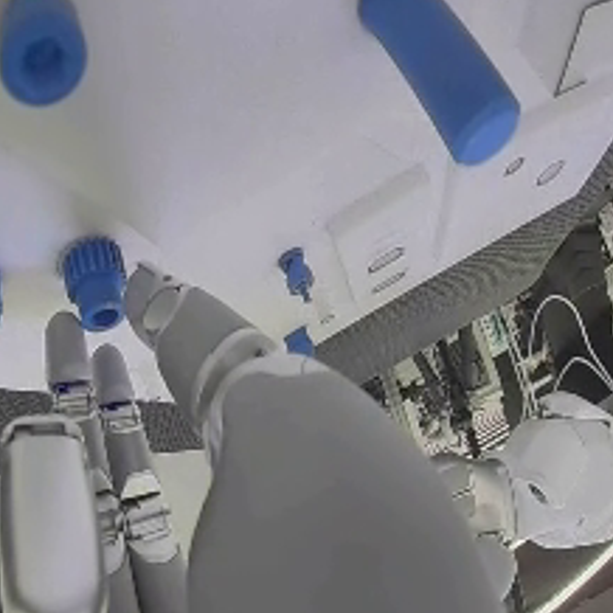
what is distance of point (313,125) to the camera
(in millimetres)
122 mm
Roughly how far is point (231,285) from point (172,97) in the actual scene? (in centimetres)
10.7 cm
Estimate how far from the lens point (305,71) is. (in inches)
3.9 in
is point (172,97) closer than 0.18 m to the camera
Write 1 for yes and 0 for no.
1
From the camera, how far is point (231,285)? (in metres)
0.189 m
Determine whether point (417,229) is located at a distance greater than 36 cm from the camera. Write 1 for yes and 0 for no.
0
